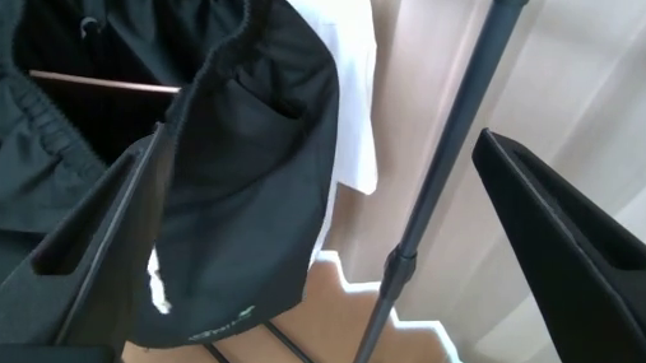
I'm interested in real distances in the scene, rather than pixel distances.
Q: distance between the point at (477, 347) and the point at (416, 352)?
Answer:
7.1in
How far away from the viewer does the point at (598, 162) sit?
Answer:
25.8in
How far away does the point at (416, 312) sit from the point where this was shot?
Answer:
49.0in
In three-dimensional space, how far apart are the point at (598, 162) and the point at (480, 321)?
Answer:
22.6in
